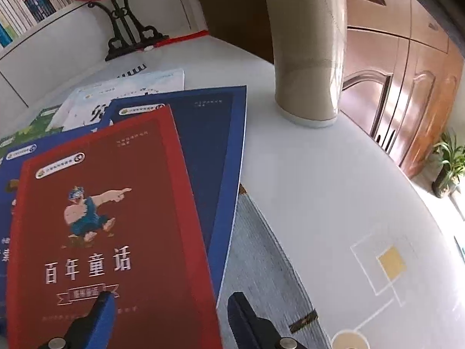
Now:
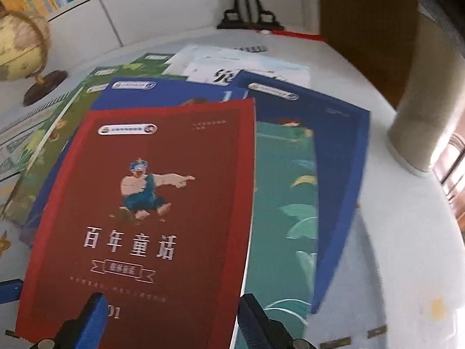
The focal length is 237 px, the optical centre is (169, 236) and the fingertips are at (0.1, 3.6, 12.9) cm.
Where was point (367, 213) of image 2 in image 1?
[257, 194]
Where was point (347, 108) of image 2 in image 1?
[218, 93]
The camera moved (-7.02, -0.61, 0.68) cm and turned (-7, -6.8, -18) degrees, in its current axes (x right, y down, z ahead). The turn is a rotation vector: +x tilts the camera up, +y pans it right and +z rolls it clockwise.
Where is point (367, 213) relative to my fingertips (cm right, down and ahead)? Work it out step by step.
Same point in image 1: (257, 194)
Lens distortion: too large to triangulate
Depth by eye ≈ 14.4 cm
Right of the camera ≈ 16.3 cm
Down from the camera ≈ -1.9 cm
Offset = (right, down, depth) - fingertips = (16.3, -1.9, 14.4) - (0.1, 3.6, 12.9) = (16.2, -5.5, 1.5) cm
Between the fingers? no
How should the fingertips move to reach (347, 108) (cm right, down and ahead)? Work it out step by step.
Same point in image 1: (218, 93)
Lens distortion: too large to triangulate
Depth by eye ≈ 17.1 cm
Right of the camera ≈ 19.0 cm
Down from the camera ≈ -13.6 cm
Offset = (right, down, depth) - fingertips = (19.0, -13.6, 17.1) - (0.1, 3.6, 12.9) = (18.9, -17.2, 4.2) cm
Between the fingers? no
